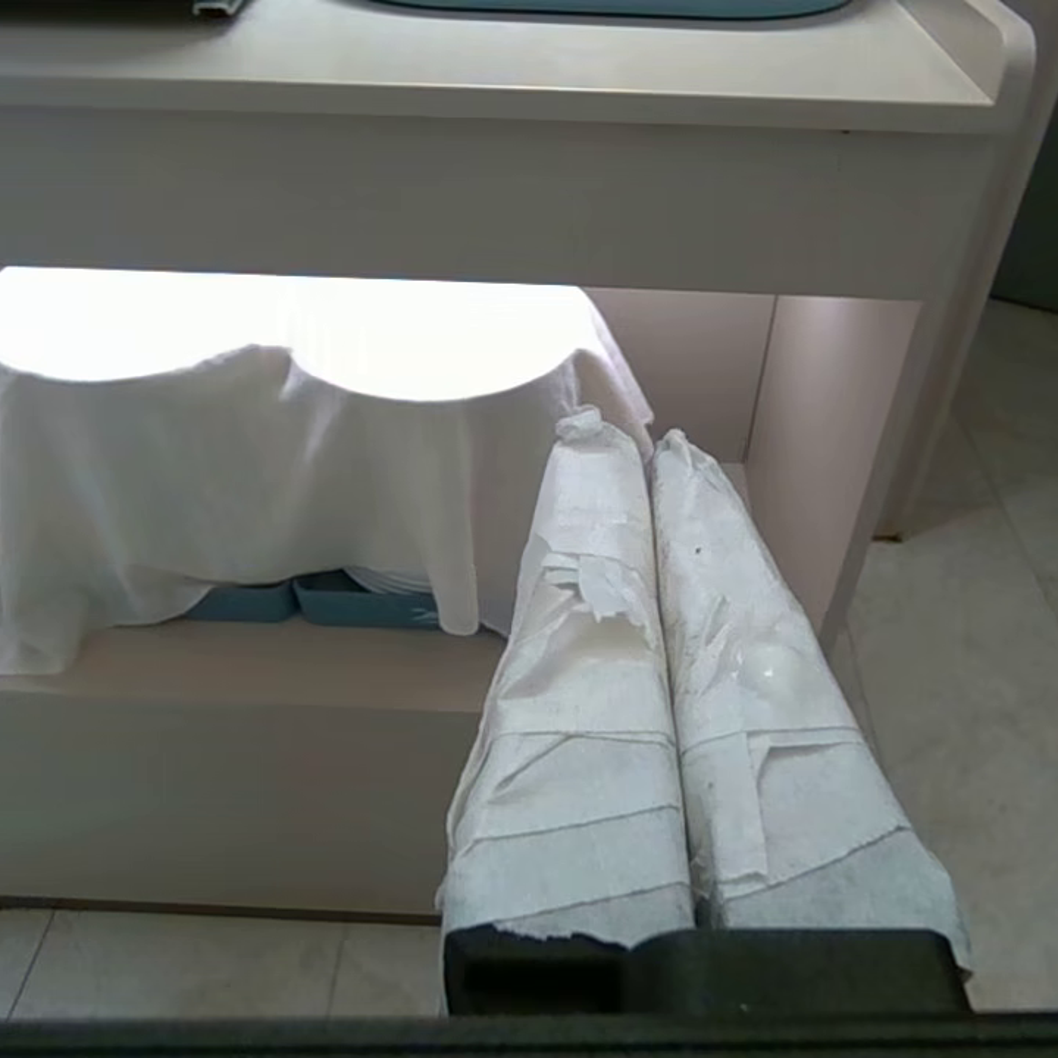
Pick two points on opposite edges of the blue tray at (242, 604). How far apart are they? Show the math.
Physical size ≈ 9.4 cm
Edges: (192, 608), (296, 600)
Apparent size = √((296 - 192)² + (608 - 600)²) = 104 px
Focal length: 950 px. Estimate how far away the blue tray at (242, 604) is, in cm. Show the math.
Depth = focal length · physical size / apparent size = 950 · 9.4 / 104 = 85.9 cm
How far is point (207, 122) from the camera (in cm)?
48.0
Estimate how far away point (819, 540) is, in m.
0.742
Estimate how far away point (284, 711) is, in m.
0.825
